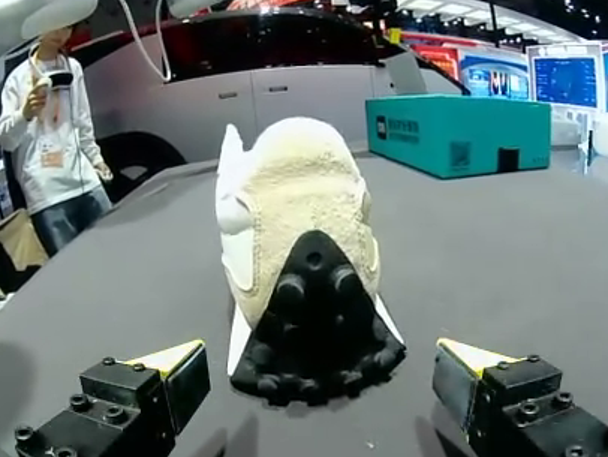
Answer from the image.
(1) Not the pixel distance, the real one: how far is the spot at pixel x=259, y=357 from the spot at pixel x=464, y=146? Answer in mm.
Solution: Roughly 483 mm in a straight line.
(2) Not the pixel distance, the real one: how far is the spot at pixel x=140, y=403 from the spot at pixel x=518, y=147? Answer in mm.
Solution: Roughly 644 mm in a straight line.
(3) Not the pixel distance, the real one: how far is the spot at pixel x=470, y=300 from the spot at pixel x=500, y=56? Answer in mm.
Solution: Roughly 7059 mm in a straight line.
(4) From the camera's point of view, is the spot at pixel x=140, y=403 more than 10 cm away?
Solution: No.
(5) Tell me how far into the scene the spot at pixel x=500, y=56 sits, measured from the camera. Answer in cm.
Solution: I'd estimate 487.6 cm.
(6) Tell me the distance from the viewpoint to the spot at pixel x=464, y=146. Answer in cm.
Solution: About 46.9 cm.
